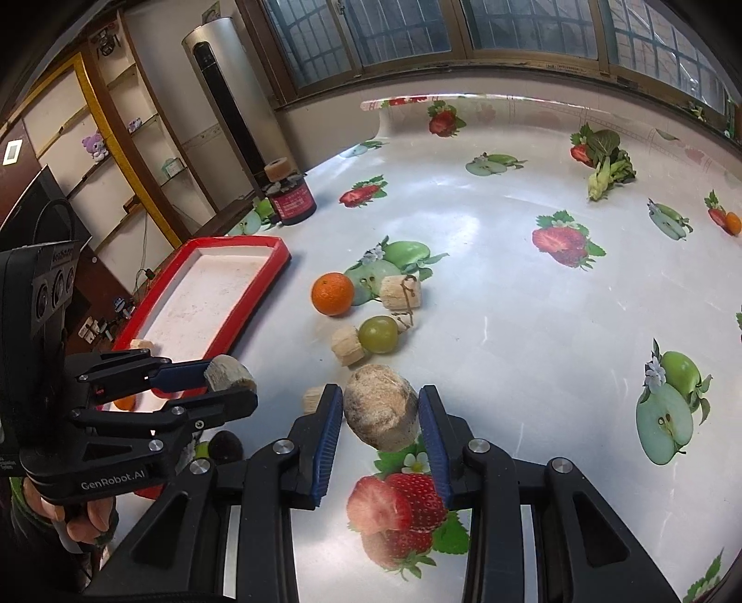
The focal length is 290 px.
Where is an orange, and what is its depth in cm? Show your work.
Pixel: (333, 287)
Endpoints: (310, 294), (354, 294)
Span in the image = 354 - 310 = 44 px
Physical span ≈ 3.5 cm
Depth = focal length × physical span / span in the image = 290 × 3.5 / 44 = 23.1 cm
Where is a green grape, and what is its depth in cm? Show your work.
Pixel: (377, 333)
Endpoints: (358, 334), (398, 334)
Span in the image = 398 - 358 = 40 px
Physical span ≈ 2.7 cm
Depth = focal length × physical span / span in the image = 290 × 2.7 / 40 = 19.6 cm
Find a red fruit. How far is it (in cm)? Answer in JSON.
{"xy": [377, 507], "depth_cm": 13.8}
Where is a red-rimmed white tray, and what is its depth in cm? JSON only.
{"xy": [197, 306], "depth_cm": 30.1}
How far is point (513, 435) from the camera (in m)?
0.143
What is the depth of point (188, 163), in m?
1.397
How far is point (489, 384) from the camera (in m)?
0.167
